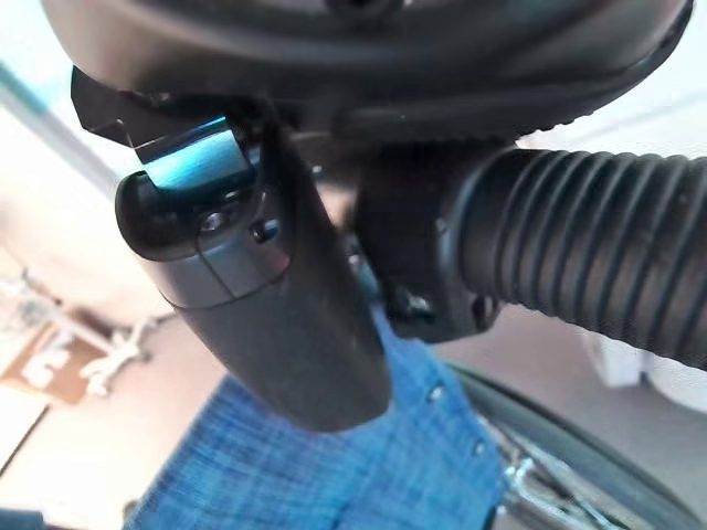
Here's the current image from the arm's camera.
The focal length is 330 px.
- what depth is the point at (508, 53) at
- It's roughly 1.8 in from the lens.
- From the viewpoint of this shot, is the point at (466, 319) under 2 in away?
- No.
- how far away is the point at (661, 311) from the camera in this shot
- It's 2.6 in away.
- distance from camera to the point at (681, 205)?
- 2.6 in, roughly.
- What's the distance from my viewpoint to the point at (468, 309)?
- Around 3.4 in.
- From this vantage point, how far off is the point at (347, 366)?
- Looks like 3.5 in.
